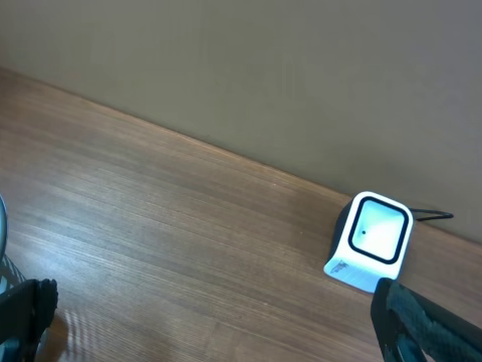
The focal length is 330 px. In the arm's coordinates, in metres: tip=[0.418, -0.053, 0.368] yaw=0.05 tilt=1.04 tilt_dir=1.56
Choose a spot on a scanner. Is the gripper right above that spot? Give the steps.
Scanner: pixel (374, 241)
Spot straight below the gripper: below the image
Gap right in the image ≈ 0.266 m
Gap up in the image ≈ 0.157 m
Image right, in the arm's axes = (cos(yaw), sin(yaw)) = (cos(0.05), sin(0.05)) = (0.999, 0.050)
Image up, in the arm's axes = (-sin(yaw), cos(yaw)) = (-0.050, 0.999)
Move = gap right * image right + gap up * image up = 0.266 * (0.999, 0.050) + 0.157 * (-0.050, 0.999) = (0.258, 0.170) m
Goal = tip + move = (0.418, -0.053) + (0.258, 0.170) = (0.676, 0.117) m
Distance to move = sqrt(0.258^2 + 0.170^2) = 0.309 m
Lined up (within 0.02 m)? 0.309 >= 0.02, so no
